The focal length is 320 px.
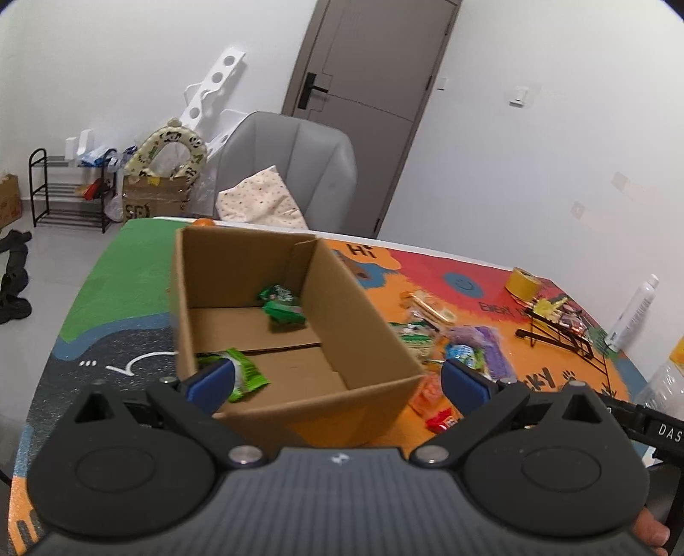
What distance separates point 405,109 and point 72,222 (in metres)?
2.292

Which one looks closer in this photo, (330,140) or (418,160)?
(330,140)

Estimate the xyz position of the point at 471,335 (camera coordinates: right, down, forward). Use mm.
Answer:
(168, 63, 378)

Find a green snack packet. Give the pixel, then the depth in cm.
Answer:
(280, 306), 32.7 cm

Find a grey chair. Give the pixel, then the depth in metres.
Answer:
[290, 167], 1.044 metres

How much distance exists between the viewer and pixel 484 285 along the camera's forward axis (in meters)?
0.641

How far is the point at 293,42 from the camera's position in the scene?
1.403 meters

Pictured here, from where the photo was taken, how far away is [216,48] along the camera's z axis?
131.1 centimetres

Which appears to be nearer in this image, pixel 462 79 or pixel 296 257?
pixel 296 257

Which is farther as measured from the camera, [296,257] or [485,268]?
[485,268]

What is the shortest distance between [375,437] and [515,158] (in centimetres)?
131.3

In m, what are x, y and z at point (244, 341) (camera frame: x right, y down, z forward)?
(-0.095, 0.056, 0.308)

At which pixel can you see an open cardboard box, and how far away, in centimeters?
(363, 342), 27.6 centimeters

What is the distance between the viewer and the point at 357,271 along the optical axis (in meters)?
0.520

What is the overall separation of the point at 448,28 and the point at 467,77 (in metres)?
0.527

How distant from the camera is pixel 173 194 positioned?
4.737 ft

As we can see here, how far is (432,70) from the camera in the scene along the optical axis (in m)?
1.660

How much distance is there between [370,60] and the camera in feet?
5.117

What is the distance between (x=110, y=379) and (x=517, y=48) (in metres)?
1.792

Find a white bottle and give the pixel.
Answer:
(633,312)

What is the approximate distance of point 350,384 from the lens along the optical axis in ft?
0.954
